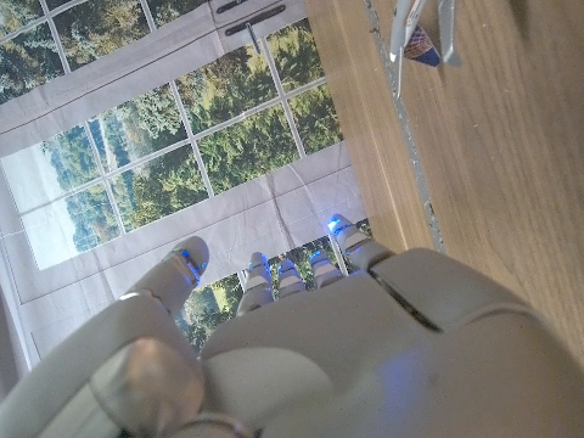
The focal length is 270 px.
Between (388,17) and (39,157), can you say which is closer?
(388,17)

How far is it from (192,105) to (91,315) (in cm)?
45.3

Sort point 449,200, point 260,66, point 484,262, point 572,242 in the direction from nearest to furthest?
point 572,242, point 484,262, point 449,200, point 260,66

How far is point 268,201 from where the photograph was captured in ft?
1.79

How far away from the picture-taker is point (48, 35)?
0.56m

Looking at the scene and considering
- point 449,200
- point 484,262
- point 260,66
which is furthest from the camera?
point 260,66

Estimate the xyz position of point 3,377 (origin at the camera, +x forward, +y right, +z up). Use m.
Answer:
(0.535, -0.597, -0.301)

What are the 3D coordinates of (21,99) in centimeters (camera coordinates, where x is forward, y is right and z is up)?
(55.8, -57.1, 23.2)

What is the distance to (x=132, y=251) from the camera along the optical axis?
550 millimetres

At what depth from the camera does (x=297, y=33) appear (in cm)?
53.9

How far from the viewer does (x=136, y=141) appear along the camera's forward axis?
55.1 cm

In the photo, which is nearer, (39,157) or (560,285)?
(560,285)

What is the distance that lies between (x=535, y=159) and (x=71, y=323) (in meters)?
0.75

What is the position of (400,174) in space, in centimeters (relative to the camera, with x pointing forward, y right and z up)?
(32.6, 12.7, 4.8)

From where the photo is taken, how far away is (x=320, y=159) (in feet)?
1.79

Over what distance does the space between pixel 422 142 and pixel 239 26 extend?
0.46 meters

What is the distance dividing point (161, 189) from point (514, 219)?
55.5 centimetres

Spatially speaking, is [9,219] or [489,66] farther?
[9,219]

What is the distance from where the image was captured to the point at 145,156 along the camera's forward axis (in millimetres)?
550

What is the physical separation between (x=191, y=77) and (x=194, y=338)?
0.49m

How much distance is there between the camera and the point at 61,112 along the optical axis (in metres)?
0.56

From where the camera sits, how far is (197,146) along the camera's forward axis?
54.9 centimetres

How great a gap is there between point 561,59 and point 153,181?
0.58 m
